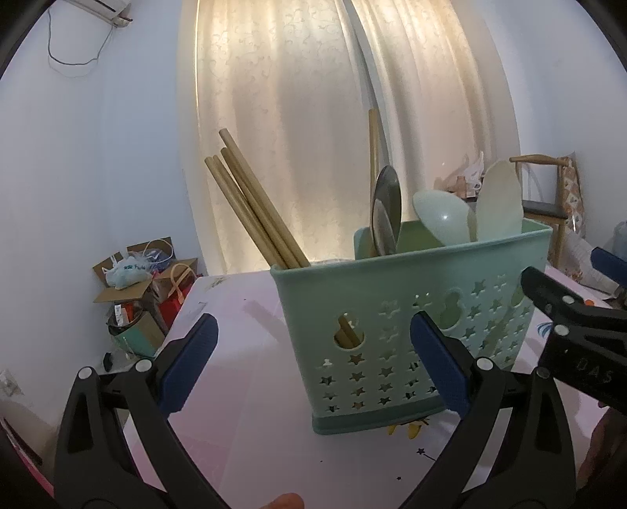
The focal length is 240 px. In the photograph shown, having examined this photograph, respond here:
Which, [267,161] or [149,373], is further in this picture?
[267,161]

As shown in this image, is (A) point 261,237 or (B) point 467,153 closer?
(A) point 261,237

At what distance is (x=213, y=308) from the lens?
38.3cm

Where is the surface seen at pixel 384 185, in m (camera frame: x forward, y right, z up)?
(0.115, 0.036, 0.033)

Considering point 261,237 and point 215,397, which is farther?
point 215,397

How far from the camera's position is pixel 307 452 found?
0.147m

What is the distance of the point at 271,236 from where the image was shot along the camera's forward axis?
0.337ft

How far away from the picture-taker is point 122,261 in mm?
1023

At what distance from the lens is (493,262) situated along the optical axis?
94 mm

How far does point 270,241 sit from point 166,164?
1.262m

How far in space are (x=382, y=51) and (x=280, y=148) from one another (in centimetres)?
87.5

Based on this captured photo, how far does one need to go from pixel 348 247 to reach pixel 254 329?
1.120m

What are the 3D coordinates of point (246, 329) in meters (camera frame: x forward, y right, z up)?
(0.321, -0.095, -0.111)

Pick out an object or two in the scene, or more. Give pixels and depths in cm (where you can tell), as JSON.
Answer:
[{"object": "pink table", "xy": [242, 396], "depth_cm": 21.2}, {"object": "mint-green utensil basket", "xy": [407, 313], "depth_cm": 10.3}, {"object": "pale green spoon", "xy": [443, 215]}, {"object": "cream scoop", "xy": [499, 204], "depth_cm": 10.2}]

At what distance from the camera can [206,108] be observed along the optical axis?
1031 millimetres

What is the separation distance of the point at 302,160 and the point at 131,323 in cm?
122.4

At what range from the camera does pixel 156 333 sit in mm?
926

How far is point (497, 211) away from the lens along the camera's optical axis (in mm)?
102
